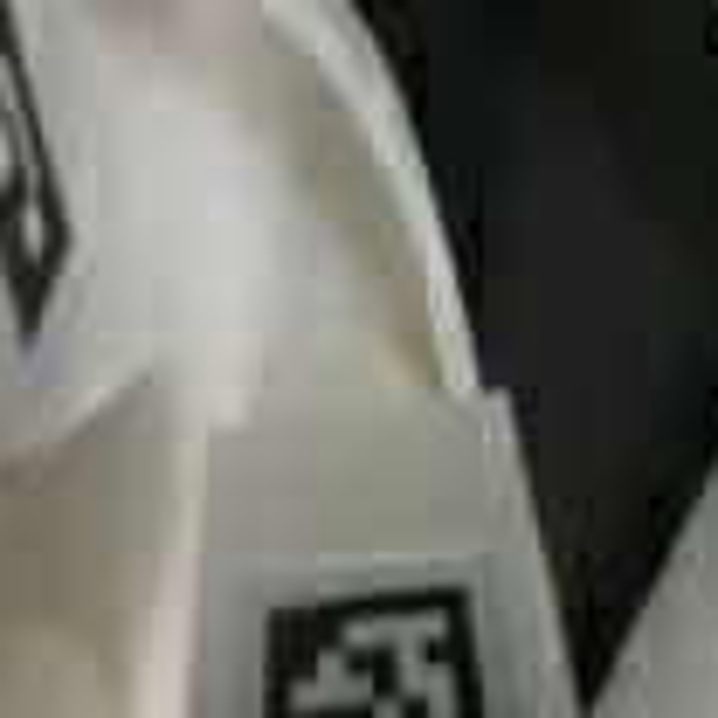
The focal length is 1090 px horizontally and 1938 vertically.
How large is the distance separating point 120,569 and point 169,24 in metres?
0.041

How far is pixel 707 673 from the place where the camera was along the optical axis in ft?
0.528

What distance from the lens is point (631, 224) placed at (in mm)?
169

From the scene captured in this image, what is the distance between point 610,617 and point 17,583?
9.6 cm

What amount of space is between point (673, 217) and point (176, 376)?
79mm

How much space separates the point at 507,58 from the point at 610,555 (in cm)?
5.0

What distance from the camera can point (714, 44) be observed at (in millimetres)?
164

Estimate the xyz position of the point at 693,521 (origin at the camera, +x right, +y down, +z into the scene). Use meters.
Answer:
(0.054, 0.015, 0.177)

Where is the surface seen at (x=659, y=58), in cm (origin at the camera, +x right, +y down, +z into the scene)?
(4.4, -2.5, 16.4)

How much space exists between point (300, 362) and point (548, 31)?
0.172 ft

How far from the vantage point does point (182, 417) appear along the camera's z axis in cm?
13.7

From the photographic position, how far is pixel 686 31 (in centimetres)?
16.4

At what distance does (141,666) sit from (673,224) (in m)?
0.088

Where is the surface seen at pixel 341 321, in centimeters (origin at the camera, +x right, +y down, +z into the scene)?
(-0.2, -0.3, 13.4)

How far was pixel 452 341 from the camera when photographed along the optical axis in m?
0.127

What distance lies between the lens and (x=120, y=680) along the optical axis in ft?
0.468

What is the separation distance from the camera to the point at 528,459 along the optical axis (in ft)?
0.575

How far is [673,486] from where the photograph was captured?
0.583 feet
